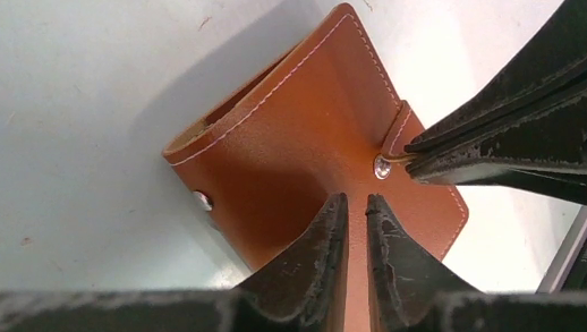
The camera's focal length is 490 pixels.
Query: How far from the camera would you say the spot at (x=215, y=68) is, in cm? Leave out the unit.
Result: 14.5
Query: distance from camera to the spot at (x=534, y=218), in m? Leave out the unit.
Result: 0.285
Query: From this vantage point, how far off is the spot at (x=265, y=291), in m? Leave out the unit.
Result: 0.078
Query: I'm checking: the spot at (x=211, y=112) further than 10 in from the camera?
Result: no
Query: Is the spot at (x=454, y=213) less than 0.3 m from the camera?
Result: yes
